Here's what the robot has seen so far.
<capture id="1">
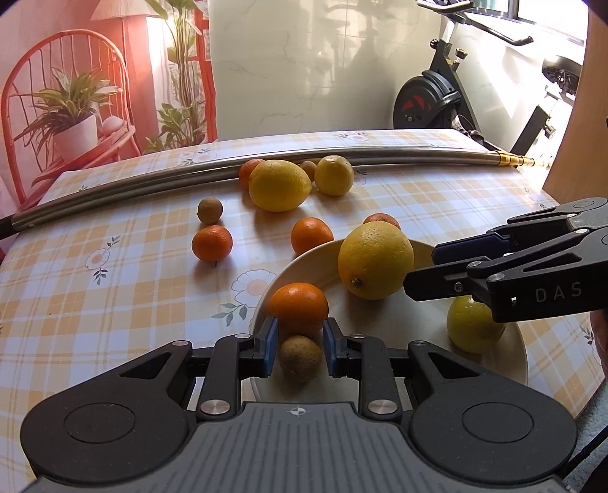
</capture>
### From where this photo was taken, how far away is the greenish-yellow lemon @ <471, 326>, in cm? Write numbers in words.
Sixteen centimetres

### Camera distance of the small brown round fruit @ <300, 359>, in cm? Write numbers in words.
Fifteen centimetres

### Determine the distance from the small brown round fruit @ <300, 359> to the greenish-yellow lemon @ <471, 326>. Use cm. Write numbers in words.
Eleven centimetres

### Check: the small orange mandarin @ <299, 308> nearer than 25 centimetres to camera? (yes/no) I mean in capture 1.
Yes

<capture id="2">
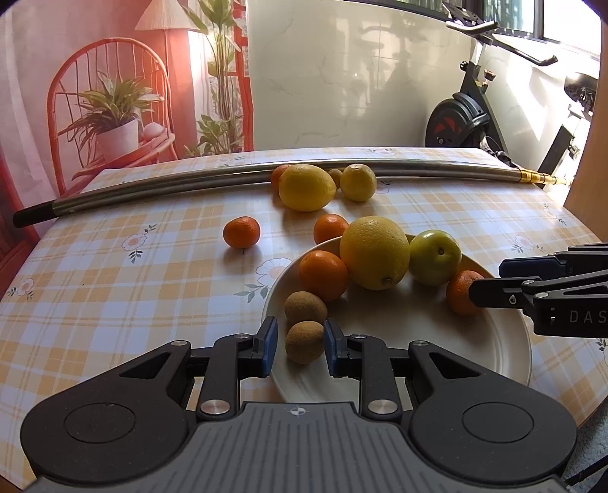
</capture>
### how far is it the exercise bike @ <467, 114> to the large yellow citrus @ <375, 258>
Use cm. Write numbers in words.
One hundred twenty-three centimetres

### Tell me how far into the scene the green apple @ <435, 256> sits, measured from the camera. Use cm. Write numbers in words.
Twenty centimetres

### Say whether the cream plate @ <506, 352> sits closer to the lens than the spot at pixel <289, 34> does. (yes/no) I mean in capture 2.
Yes

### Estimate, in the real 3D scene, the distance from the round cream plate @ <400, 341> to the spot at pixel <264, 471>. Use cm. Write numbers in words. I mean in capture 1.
Seventeen centimetres

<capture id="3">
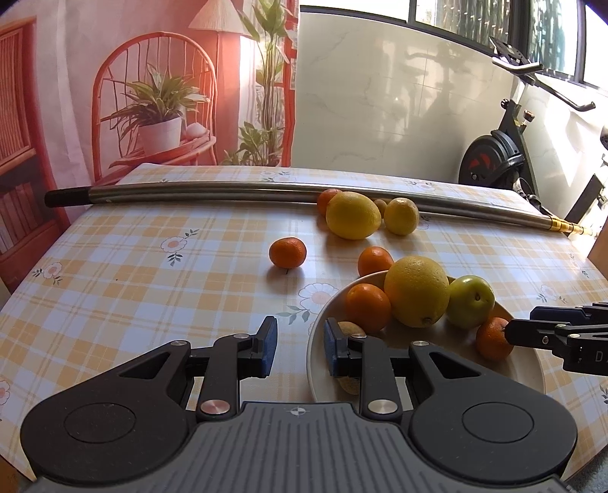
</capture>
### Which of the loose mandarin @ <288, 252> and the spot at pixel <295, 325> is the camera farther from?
The loose mandarin @ <288, 252>

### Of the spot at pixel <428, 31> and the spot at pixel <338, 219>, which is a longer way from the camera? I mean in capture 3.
The spot at pixel <428, 31>

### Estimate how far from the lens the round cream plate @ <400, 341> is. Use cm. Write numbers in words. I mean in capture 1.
Nineteen centimetres

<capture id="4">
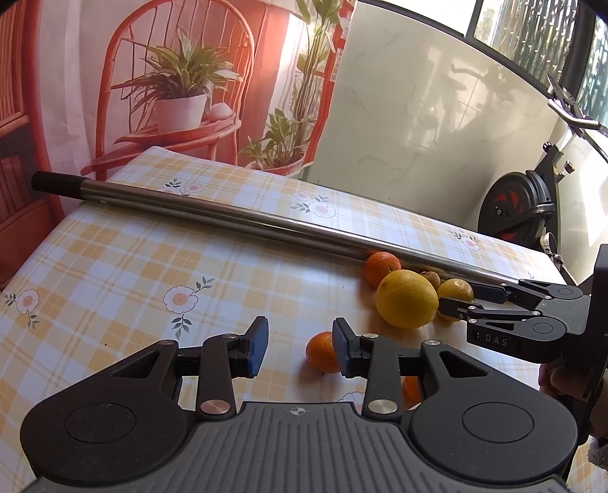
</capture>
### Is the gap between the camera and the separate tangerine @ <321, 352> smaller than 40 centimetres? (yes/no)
Yes

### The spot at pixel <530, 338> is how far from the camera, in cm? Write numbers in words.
Fifteen centimetres

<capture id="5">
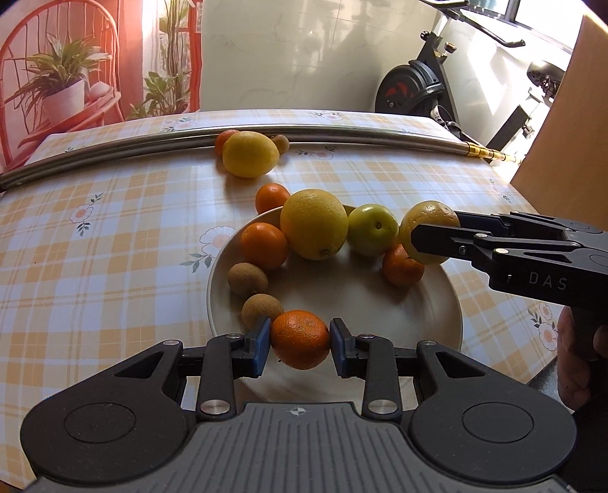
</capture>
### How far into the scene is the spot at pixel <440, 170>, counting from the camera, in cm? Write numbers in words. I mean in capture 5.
Forty-one centimetres

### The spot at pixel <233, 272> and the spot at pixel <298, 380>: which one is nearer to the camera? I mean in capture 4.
The spot at pixel <298, 380>

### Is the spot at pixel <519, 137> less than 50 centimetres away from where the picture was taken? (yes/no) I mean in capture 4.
No

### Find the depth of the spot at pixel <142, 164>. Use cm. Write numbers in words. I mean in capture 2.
Sixty-eight centimetres

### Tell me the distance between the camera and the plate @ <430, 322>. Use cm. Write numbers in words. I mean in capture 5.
Twenty-two centimetres

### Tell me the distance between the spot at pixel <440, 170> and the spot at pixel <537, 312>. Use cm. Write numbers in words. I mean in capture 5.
Twenty-eight centimetres

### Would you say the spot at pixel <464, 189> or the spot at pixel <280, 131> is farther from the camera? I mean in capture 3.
The spot at pixel <280, 131>

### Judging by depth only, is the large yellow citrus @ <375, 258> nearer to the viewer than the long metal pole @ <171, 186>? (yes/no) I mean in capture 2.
Yes

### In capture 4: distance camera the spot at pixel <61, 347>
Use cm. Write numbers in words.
Sixteen centimetres

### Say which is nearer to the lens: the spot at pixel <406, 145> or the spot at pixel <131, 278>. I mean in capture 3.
The spot at pixel <131, 278>

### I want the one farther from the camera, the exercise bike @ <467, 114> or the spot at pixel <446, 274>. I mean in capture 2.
The exercise bike @ <467, 114>

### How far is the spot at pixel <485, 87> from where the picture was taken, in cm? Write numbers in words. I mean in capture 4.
Ninety-eight centimetres

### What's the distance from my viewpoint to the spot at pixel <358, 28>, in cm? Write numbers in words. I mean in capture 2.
One hundred six centimetres

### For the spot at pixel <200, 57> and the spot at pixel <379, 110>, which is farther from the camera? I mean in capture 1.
The spot at pixel <379, 110>

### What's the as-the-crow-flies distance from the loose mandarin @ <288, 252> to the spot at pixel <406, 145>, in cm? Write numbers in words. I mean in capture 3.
One hundred forty centimetres

